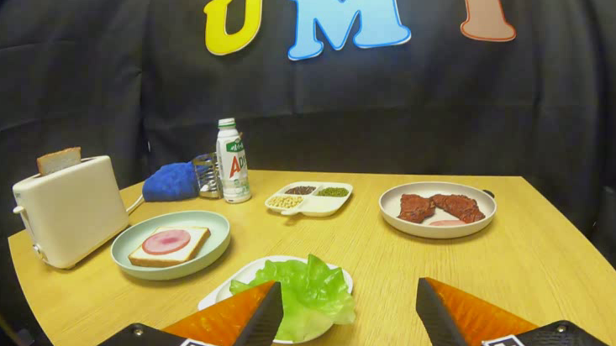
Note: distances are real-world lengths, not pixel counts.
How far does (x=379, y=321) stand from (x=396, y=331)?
23 millimetres

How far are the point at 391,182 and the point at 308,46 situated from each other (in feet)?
1.680

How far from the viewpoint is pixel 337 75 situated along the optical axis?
72.0cm

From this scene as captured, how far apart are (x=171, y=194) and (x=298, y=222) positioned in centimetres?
36.4

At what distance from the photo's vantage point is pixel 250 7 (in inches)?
31.54

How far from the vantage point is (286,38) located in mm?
768

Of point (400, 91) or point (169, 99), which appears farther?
point (169, 99)

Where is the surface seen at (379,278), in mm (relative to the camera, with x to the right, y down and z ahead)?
(83, 149, 307)

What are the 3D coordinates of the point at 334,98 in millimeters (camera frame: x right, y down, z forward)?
(70, -239, 743)

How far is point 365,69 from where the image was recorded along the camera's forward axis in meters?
0.673

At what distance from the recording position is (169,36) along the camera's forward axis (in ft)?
3.335

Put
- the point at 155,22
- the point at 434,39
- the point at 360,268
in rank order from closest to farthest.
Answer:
the point at 360,268, the point at 434,39, the point at 155,22

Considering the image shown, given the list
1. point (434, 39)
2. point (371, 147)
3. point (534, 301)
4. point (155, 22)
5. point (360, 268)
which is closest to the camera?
point (534, 301)

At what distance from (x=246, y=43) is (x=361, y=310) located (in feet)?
3.070

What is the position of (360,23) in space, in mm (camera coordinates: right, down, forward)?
(125, -466, 636)

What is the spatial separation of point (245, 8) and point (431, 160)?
868 mm

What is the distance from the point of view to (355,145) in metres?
0.752

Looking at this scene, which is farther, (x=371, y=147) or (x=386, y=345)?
(x=371, y=147)

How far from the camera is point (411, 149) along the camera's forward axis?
2.221 ft

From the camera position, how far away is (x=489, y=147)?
0.564 metres

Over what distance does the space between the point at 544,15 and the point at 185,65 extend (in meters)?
1.257

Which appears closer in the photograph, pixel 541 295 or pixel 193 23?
pixel 541 295

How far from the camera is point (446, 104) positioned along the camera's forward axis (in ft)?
1.936
